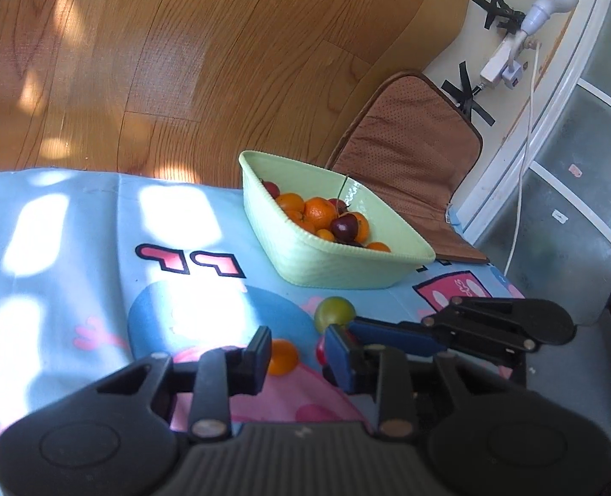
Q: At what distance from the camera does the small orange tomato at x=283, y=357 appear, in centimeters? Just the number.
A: 16.6
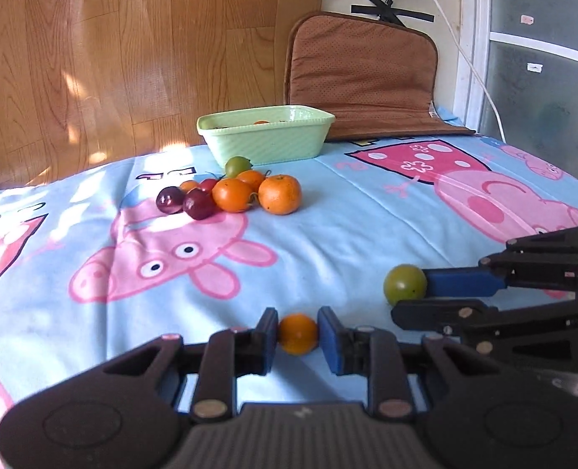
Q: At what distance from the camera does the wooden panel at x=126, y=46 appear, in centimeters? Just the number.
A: 39.2
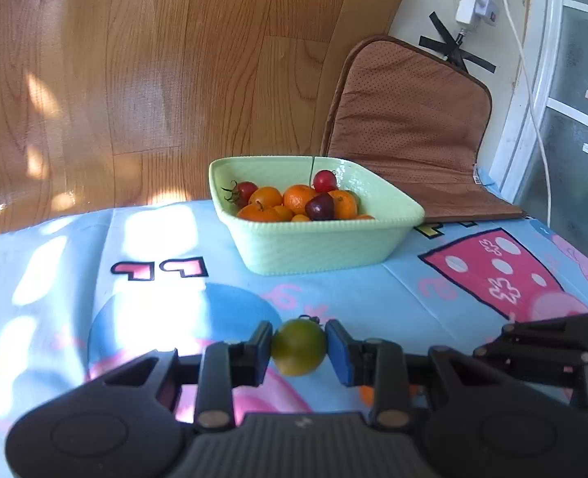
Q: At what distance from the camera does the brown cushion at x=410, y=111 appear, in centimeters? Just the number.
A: 41.8
